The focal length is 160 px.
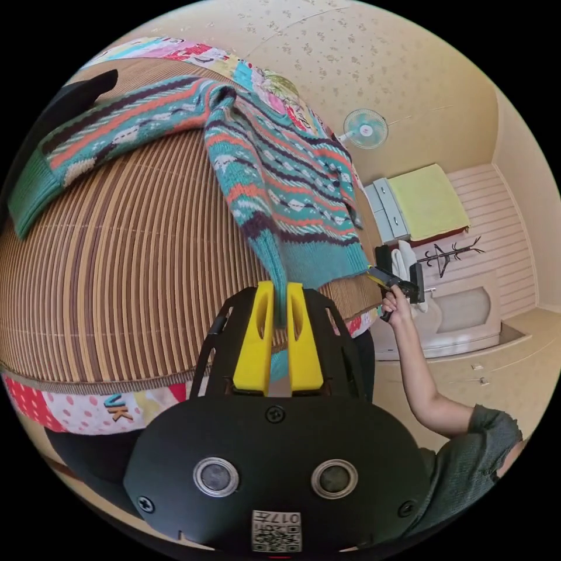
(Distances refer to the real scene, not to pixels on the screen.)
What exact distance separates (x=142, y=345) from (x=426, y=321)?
3.426 meters

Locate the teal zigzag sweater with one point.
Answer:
(274,169)

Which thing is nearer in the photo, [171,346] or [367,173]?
[171,346]

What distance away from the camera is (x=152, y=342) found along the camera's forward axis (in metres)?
0.148

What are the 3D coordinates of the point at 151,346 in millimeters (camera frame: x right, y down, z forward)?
(-151, 68, 146)

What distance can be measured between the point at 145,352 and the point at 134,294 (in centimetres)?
6.6

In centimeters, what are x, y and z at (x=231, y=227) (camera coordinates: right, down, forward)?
(-8.4, -9.6, 25.0)

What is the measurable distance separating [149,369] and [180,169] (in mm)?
297

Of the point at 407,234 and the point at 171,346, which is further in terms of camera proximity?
the point at 407,234

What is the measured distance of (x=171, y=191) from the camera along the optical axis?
0.190 metres

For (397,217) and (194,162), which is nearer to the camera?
(194,162)

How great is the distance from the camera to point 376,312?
77.9 centimetres

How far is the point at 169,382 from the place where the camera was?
14.9 centimetres

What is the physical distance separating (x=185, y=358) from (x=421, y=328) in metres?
3.379

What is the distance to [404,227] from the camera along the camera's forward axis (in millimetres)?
1999

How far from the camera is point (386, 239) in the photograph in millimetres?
2206

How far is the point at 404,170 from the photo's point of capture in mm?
1853

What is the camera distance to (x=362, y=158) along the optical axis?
175.7 centimetres
